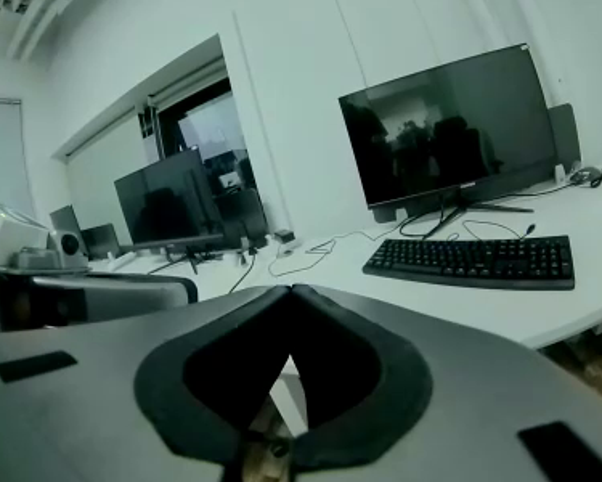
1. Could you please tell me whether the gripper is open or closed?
Its tips look closed.
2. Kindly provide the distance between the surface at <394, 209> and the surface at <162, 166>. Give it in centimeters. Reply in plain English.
About 91.3 cm, straight-line.
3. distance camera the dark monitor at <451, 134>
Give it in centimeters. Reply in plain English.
It's roughly 59.2 cm from the lens.
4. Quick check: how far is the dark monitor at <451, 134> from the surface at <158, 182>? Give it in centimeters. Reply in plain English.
Estimated: 110.1 cm.
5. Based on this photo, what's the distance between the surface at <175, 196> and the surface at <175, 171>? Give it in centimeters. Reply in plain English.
~10.7 cm
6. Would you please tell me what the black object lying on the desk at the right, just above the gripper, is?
It is a black computer keyboard.
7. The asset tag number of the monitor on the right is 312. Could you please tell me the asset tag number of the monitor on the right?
312
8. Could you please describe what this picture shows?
A wide-angle view from a gripper shows a bright office with white desks, switched-off screens, loose cables and a window.
